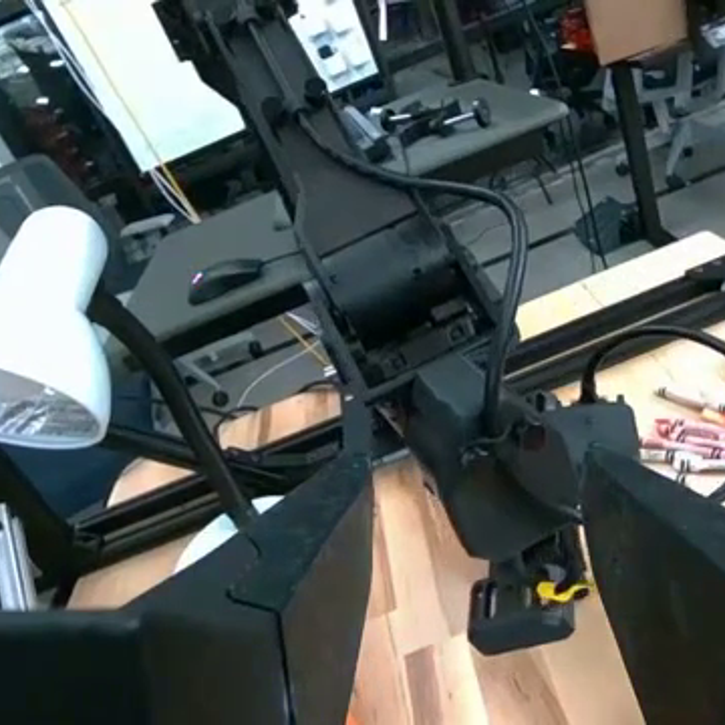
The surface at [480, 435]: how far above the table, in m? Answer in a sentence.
Measured up from the table, the surface at [480, 435] is at 0.206 metres.
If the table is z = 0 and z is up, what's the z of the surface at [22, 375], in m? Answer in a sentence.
Measured up from the table, the surface at [22, 375] is at 0.262 metres.
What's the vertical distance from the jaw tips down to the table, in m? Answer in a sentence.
The fingertips are 0.297 metres off the table.
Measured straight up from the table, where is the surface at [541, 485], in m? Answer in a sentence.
Relative to the table, the height of the surface at [541, 485] is 0.182 metres.
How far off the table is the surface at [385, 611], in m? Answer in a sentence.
Relative to the table, the height of the surface at [385, 611] is 0.000 metres.
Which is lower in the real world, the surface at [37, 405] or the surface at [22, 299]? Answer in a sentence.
The one that's lower is the surface at [37, 405].
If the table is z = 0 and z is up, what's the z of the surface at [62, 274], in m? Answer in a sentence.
The surface at [62, 274] is 0.286 metres above the table.
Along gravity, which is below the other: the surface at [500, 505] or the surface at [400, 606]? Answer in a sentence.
Of the surface at [500, 505] and the surface at [400, 606], the surface at [400, 606] is lower.
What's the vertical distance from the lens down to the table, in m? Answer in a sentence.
The camera is 0.370 metres above the table.
